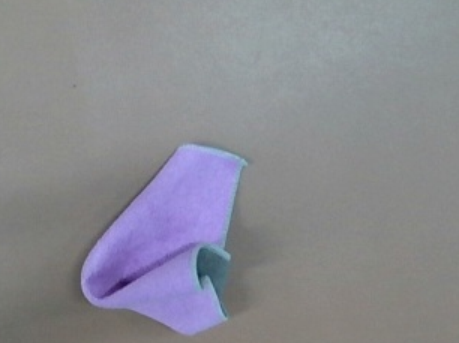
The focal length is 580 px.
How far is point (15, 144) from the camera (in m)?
0.51
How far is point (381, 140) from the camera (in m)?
0.50
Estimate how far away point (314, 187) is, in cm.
51.0
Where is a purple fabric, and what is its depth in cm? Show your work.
Position in the image: (155, 264)
Edges: (151, 317), (171, 156)
Span in pixels = √((171 - 151)² + (317 - 156)²) = 162 px
True span ≈ 14.0 cm
Distance from the camera = focal length × true span / span in pixels = 580 × 14.0 / 162 = 50.1 cm
